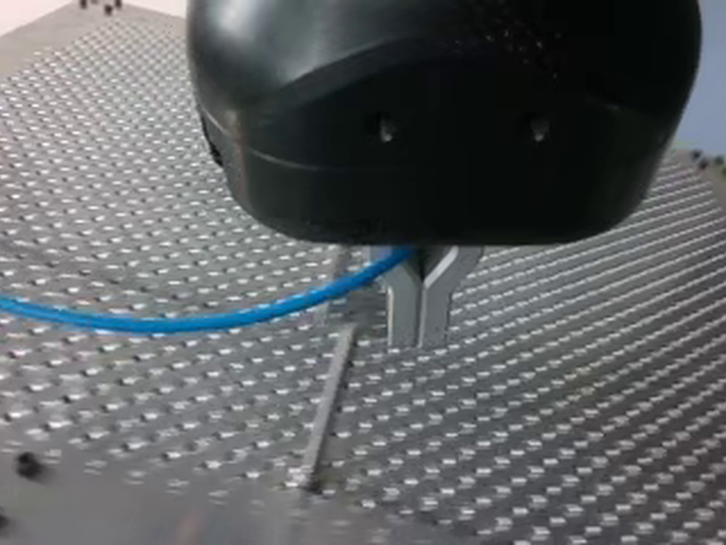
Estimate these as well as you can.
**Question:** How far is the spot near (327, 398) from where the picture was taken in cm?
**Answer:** 31.6 cm

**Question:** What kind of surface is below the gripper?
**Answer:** A grey metal surface with a regular pattern of holes

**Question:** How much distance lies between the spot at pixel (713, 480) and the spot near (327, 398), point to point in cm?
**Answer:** 25.4 cm

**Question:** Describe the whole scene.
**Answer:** A black, rounded gripper body with two grey fingers hangs over a grey metal surface covered in a regular pattern of small marks or holes. A bright blue, cable-like strand curves from the left side of the view to the fingers. A thin grey strip lies or stands just in front of them, and the picture is somewhat blurry.

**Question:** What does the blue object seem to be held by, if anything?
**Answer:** The grey gripper fingers, apparently

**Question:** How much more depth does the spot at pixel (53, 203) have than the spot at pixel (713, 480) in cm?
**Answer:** 7.8 cm

